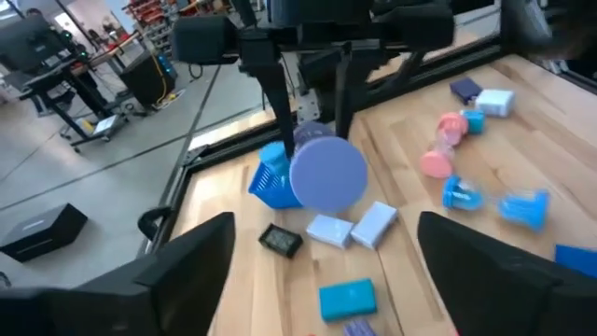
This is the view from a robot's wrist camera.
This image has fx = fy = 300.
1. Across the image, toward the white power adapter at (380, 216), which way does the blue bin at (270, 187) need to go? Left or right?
Right
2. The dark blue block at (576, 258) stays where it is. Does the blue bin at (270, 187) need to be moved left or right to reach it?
Right
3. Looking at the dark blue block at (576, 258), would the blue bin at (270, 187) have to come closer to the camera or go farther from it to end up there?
Closer
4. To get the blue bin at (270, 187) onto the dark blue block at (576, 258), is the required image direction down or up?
Down
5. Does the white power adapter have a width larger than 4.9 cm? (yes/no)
No
